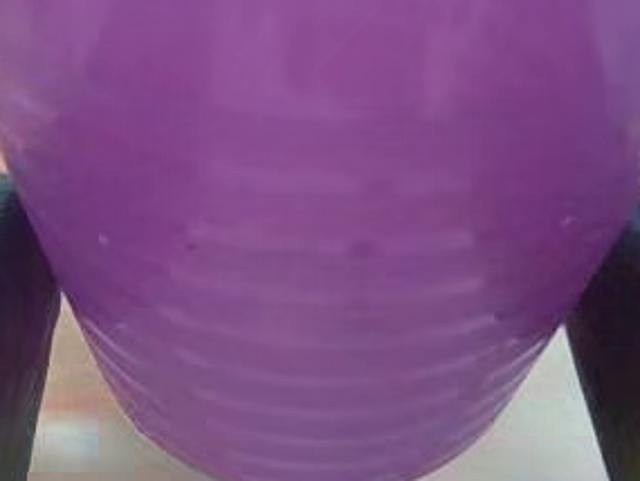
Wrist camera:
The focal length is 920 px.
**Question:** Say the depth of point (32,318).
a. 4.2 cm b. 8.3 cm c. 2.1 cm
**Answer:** b. 8.3 cm

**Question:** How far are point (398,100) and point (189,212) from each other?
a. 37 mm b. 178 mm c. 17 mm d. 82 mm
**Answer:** c. 17 mm

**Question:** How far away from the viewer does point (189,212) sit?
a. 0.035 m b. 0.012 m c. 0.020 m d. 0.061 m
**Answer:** d. 0.061 m

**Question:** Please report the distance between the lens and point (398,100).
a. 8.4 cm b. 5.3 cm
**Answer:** b. 5.3 cm

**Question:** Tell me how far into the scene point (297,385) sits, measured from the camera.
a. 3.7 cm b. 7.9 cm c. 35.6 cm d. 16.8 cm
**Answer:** b. 7.9 cm

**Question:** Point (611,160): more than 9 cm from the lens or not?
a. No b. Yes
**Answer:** a. No

